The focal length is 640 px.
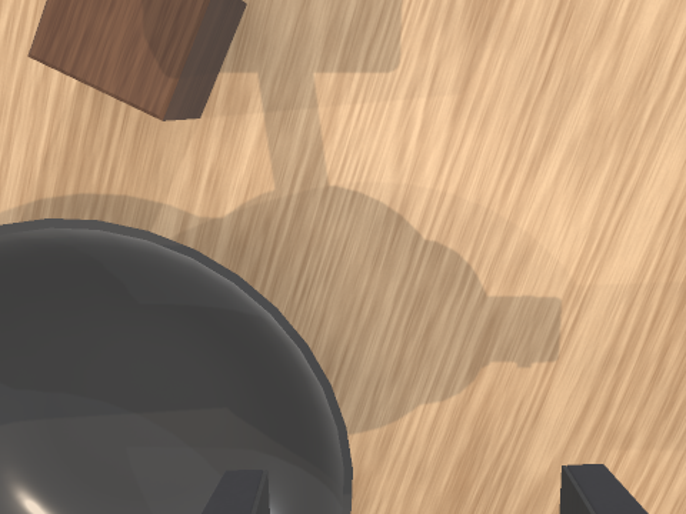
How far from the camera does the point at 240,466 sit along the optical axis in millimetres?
257

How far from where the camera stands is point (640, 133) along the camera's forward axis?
223 millimetres

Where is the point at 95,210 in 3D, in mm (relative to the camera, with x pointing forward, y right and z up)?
(241, -91, 17)

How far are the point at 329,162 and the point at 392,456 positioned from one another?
11.9 centimetres

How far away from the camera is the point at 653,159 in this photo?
8.83 inches

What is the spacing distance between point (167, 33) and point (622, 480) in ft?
0.761

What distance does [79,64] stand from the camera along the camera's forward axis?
0.616ft

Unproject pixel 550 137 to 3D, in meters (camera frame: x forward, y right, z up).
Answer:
(0.225, 0.073, 0.042)

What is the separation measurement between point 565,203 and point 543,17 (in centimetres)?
6.4

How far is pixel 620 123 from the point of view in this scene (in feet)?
0.729

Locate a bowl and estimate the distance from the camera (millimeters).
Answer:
(106, 380), 252 millimeters

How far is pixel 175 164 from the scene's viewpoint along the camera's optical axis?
236mm

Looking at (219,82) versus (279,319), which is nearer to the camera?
(279,319)

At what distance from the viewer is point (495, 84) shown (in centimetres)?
22.2

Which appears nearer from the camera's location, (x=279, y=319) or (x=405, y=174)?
(x=279, y=319)

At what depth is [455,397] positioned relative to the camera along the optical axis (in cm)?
24.9

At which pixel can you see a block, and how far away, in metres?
(140, 49), 0.186 metres

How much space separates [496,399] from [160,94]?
0.536ft
